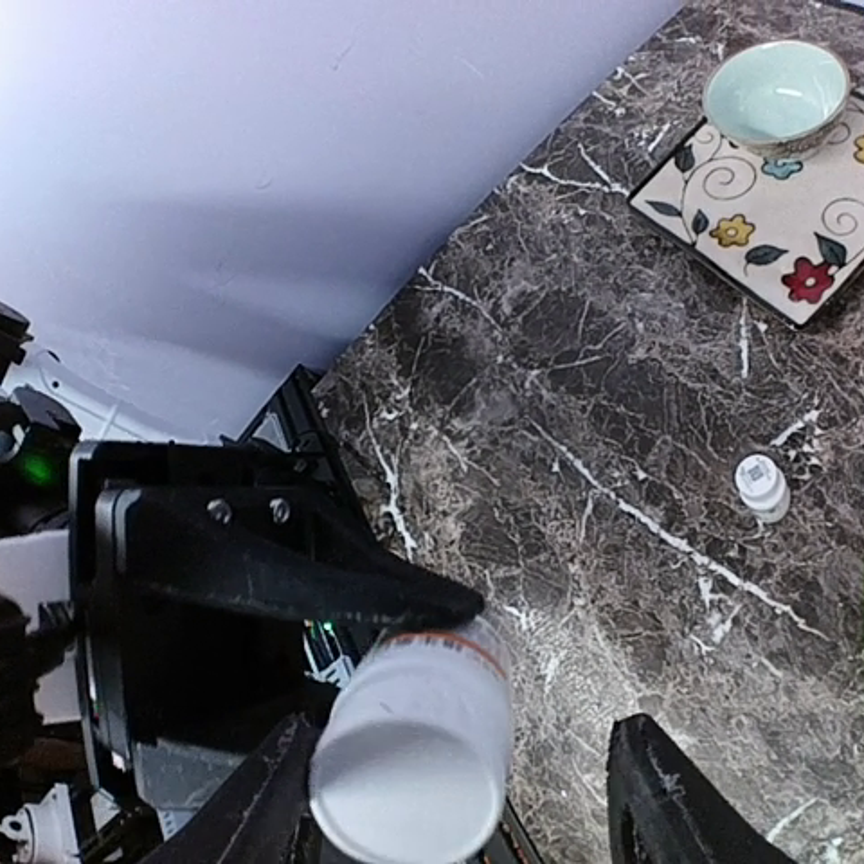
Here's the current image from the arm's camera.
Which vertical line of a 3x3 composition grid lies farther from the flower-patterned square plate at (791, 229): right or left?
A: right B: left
B

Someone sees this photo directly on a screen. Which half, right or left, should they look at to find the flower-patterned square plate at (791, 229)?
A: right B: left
A

